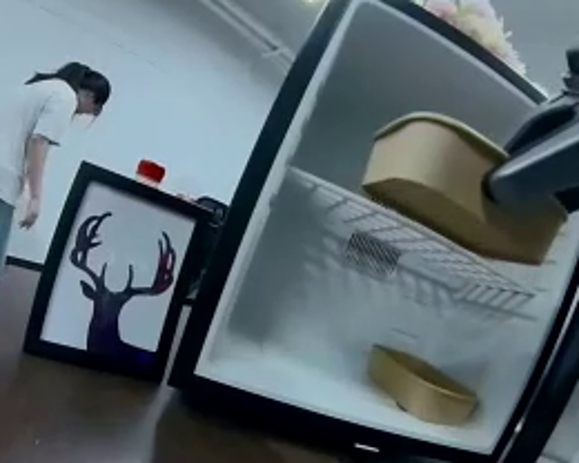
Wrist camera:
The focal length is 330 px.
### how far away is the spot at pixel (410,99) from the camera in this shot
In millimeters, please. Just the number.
442

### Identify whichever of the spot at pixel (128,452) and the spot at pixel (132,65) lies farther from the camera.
spot at pixel (132,65)

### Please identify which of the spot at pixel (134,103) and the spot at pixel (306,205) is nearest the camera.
spot at pixel (306,205)

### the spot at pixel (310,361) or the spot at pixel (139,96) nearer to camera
spot at pixel (310,361)

